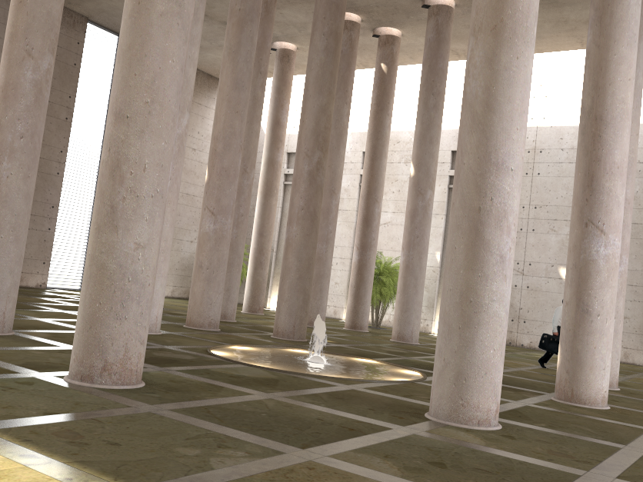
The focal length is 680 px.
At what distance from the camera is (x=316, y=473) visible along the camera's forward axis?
5.05 meters

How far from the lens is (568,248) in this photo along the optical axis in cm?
1122

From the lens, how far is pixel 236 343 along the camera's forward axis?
1390cm

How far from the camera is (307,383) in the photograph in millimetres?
9552

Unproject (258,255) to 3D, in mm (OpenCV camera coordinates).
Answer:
(-2399, 550, 25789)

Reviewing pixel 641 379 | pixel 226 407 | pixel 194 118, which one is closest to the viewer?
pixel 226 407

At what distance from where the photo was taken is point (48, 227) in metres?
25.4

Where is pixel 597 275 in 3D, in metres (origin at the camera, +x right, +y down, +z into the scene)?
(4.35, 0.54, 10.77)

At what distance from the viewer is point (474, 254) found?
7.80 meters

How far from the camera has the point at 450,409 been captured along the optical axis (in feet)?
25.4

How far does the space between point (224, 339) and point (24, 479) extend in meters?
10.3

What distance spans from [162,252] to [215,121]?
427 centimetres

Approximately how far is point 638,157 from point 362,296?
1064 centimetres

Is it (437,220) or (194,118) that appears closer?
(437,220)

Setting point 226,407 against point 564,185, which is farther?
point 564,185

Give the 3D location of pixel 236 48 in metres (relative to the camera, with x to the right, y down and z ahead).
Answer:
(-2.07, -4.71, 16.53)

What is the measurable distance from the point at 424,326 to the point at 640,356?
786cm

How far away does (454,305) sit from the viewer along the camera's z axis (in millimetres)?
7864

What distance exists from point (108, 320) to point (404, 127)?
2276cm

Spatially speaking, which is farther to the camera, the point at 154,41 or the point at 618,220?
the point at 618,220

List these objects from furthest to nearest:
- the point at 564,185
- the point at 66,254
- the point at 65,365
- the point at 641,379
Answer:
the point at 66,254
the point at 564,185
the point at 641,379
the point at 65,365

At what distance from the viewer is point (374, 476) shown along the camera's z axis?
518 cm

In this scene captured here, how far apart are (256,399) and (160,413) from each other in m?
1.57
